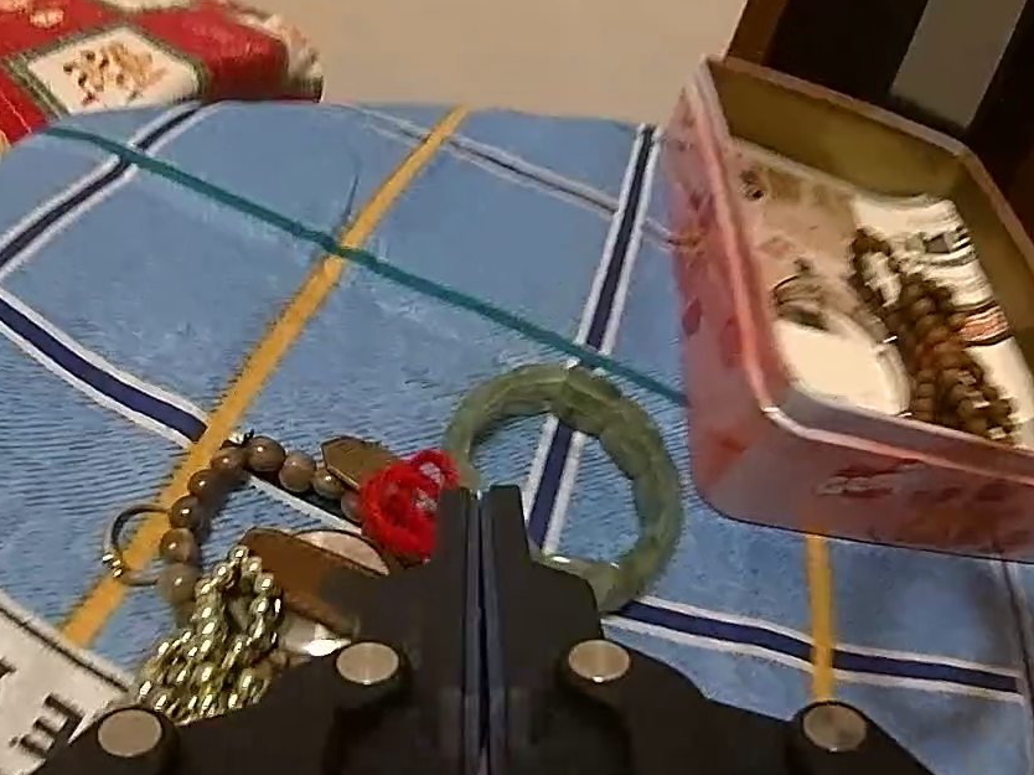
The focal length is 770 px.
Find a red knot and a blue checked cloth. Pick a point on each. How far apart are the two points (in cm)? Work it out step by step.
Red knot: at (404, 494), depth ~ 15.2 cm
Blue checked cloth: at (88, 301), depth ~ 17.9 cm
Offset in the image plane ~ 9.3 cm
Depth offset = 17.9 - 15.2 = 2.7 cm
Straight-line distance = sqrt(offset in the image plane**2 + depth offset**2) = sqrt(9.3**2 + 2.7**2) = 9.7 cm
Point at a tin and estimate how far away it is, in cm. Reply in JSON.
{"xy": [720, 301], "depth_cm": 20.4}
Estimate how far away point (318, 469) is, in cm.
16.5
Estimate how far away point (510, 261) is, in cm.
23.8
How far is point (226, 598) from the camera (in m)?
0.130
